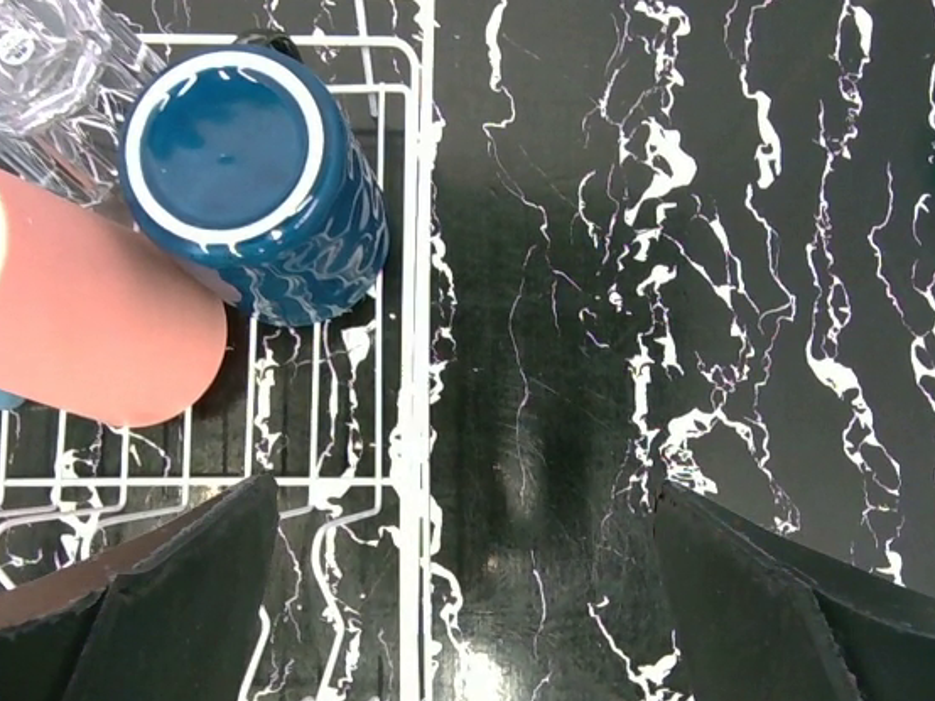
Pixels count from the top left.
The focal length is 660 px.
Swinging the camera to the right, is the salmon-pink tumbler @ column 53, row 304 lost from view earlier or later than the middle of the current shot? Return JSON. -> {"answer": "earlier"}
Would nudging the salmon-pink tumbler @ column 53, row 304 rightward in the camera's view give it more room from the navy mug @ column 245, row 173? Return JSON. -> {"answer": "no"}
